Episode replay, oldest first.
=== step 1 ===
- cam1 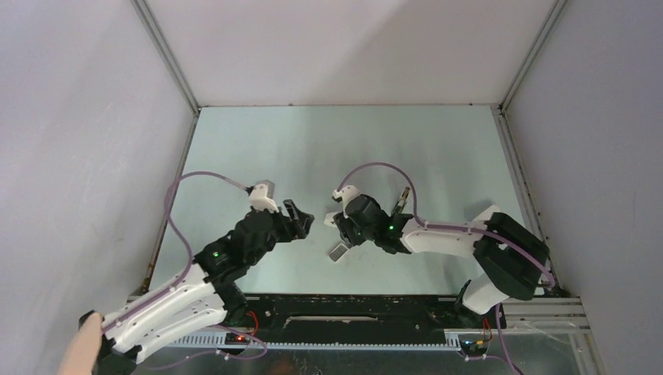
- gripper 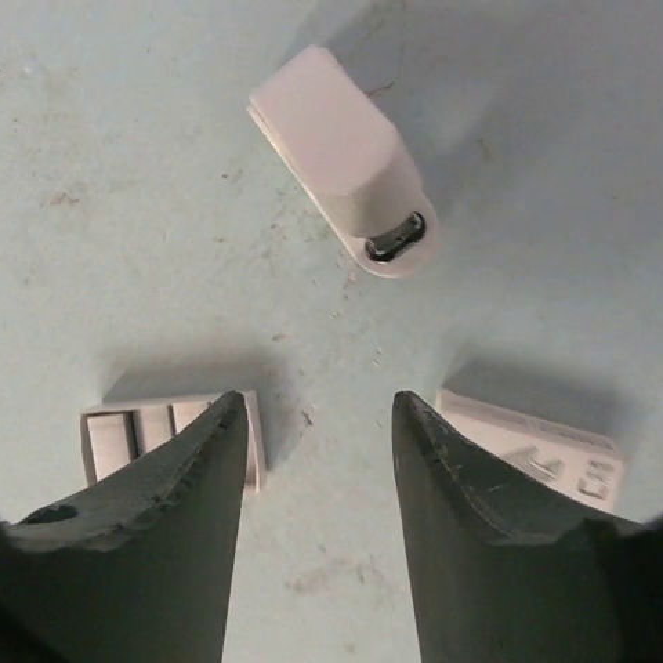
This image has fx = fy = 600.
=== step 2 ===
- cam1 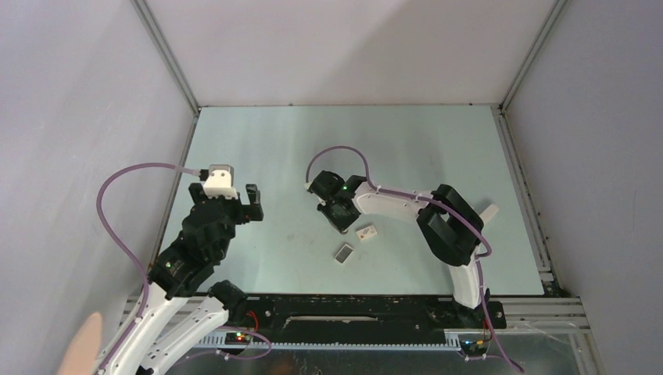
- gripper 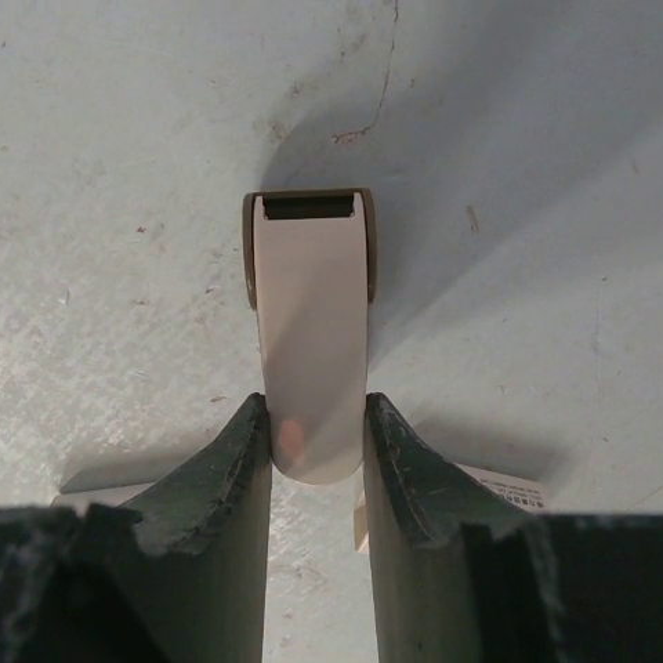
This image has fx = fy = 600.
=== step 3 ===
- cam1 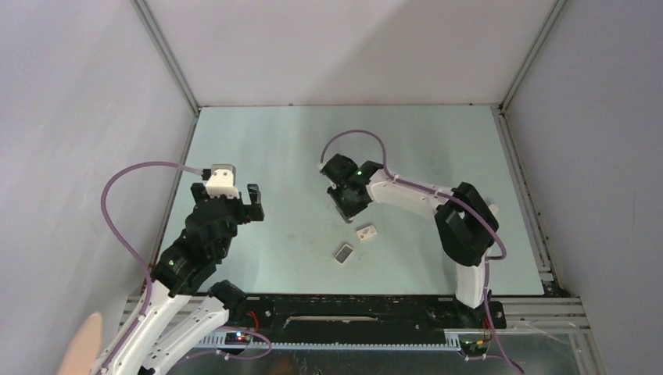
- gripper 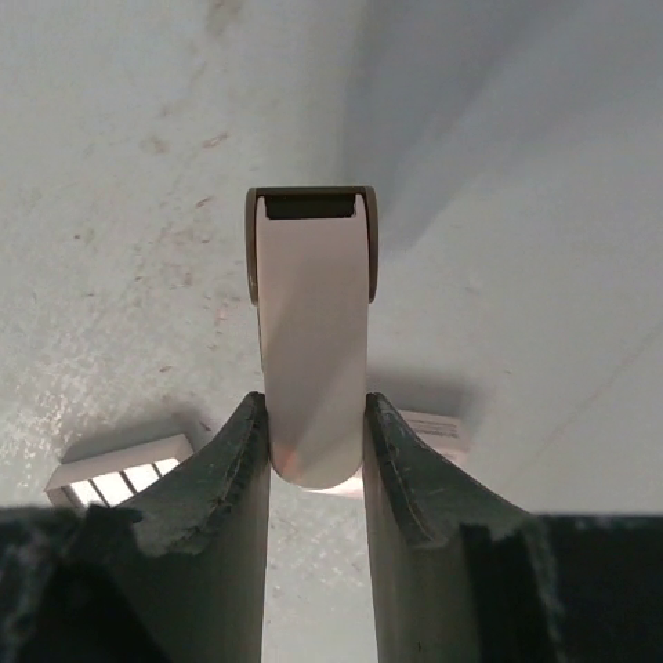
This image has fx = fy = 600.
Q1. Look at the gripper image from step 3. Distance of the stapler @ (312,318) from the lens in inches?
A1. The distance from the camera to the stapler @ (312,318) comes out to 4.9 inches.

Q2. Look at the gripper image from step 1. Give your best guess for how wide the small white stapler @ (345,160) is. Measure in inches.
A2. From the image, the width of the small white stapler @ (345,160) is estimated at 0.9 inches.

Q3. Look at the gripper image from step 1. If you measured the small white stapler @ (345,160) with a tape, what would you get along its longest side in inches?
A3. The longest side of the small white stapler @ (345,160) is approximately 2.7 inches.

